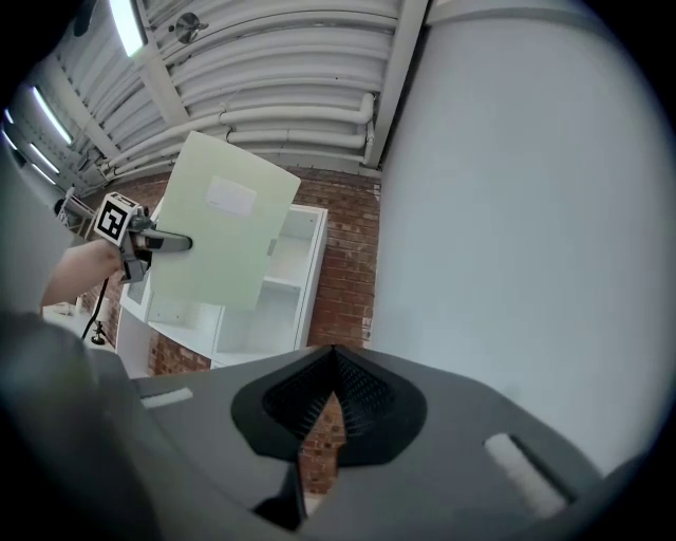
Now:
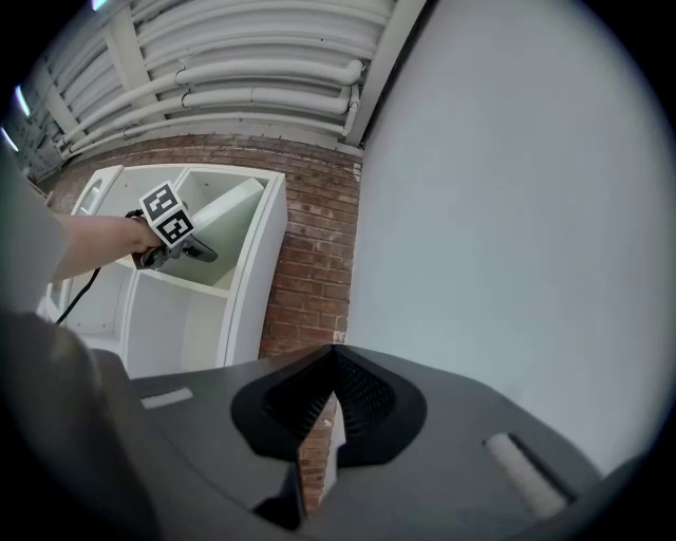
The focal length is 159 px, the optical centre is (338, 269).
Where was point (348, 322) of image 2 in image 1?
[373, 311]
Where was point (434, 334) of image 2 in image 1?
[420, 303]
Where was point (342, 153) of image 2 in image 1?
[364, 177]
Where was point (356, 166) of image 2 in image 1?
[376, 187]
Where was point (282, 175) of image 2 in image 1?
[326, 210]
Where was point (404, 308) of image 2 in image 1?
[406, 292]
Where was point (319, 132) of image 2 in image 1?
[343, 161]
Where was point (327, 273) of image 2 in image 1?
[357, 274]
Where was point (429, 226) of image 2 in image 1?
[419, 241]
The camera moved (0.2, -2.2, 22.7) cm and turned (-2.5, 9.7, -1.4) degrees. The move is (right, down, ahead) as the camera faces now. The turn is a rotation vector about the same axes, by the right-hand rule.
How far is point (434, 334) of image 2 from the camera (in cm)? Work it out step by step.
Same point in image 1: (420, 303)
Lens distortion: too large to triangulate
Estimated depth ≈ 22.1 cm
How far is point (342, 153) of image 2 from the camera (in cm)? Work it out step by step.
Same point in image 1: (364, 177)
Lens distortion: too large to triangulate
Estimated depth ≈ 87.5 cm
